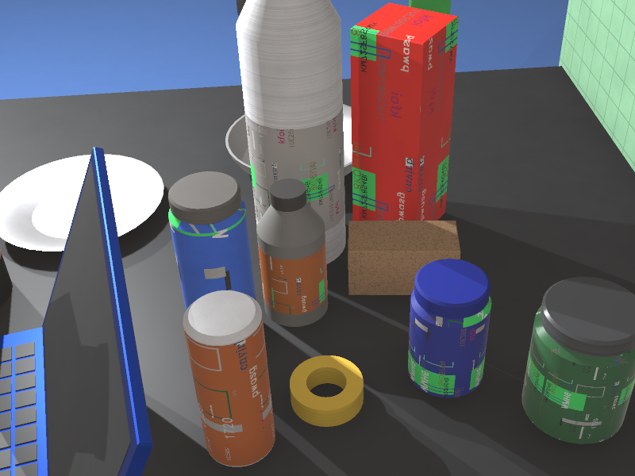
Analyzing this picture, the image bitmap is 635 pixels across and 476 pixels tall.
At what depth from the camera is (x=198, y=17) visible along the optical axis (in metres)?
3.372

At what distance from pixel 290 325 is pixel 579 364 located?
0.263 m

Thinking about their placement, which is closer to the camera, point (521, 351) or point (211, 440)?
point (211, 440)

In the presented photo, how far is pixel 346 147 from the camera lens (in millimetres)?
941

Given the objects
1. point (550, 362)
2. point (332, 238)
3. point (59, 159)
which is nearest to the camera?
point (550, 362)

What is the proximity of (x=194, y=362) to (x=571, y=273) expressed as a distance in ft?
1.291

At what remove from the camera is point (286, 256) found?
66.7 cm

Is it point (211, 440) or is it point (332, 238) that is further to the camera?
point (332, 238)

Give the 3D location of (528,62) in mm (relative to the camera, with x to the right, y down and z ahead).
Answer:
(762, -636, 2908)

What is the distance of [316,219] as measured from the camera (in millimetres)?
675

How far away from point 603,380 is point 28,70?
2873 mm

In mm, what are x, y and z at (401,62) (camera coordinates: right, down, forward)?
(72, -151, 692)

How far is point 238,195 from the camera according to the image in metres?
0.619

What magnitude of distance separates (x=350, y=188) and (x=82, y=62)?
243.7 cm

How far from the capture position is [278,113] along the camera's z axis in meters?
0.678

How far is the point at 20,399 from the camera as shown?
25.29 inches

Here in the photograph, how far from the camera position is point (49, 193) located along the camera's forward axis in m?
0.894

